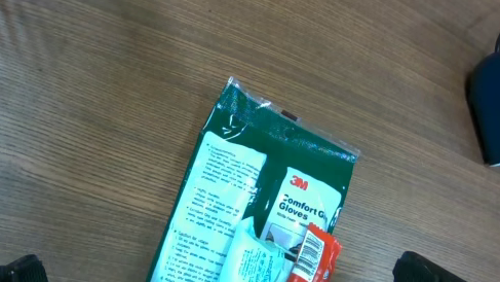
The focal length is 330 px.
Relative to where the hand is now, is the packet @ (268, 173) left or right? It's right for the packet @ (268, 173).
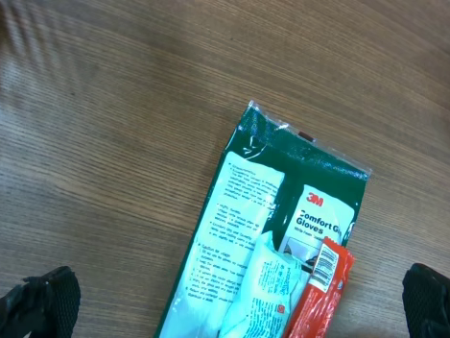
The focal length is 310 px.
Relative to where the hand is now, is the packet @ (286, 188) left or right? It's right for the packet @ (286, 188).
